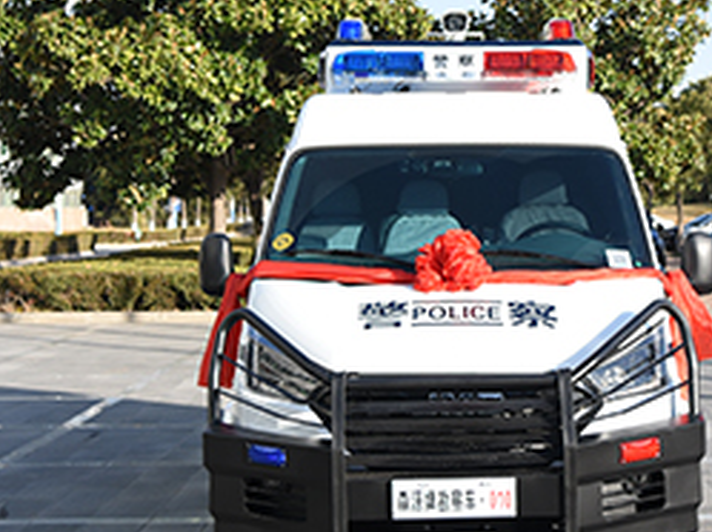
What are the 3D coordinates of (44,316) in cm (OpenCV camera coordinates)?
(-485, 75, 2238)

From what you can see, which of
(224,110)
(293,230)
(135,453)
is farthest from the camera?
(224,110)

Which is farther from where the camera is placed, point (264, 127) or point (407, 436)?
point (264, 127)

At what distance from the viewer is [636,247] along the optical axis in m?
6.17

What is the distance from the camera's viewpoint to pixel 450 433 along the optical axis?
17.5 feet

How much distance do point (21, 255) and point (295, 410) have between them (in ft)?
156

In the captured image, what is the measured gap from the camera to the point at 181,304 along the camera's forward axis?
2220 centimetres

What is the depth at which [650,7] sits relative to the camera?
84.4 ft

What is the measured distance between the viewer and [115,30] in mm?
22711

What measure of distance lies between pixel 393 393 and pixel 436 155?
161 cm

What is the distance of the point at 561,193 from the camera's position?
21.1 ft

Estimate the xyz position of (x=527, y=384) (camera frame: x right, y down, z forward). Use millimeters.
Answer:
(647, 444, 5284)

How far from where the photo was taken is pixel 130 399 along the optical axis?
1343 centimetres

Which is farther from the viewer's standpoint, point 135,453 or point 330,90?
point 135,453

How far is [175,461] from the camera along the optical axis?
10029 millimetres

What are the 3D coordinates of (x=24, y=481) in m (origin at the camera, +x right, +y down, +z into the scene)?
(-2.15, 1.39, 9.44)

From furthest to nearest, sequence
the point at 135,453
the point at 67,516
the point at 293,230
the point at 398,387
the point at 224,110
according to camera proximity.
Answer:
1. the point at 224,110
2. the point at 135,453
3. the point at 67,516
4. the point at 293,230
5. the point at 398,387

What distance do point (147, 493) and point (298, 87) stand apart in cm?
1624

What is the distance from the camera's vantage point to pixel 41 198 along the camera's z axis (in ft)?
85.2

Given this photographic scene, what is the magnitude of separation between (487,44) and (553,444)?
2667 millimetres

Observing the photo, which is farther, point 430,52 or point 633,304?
point 430,52

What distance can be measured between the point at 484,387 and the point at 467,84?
7.57 ft

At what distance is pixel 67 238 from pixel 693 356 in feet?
168
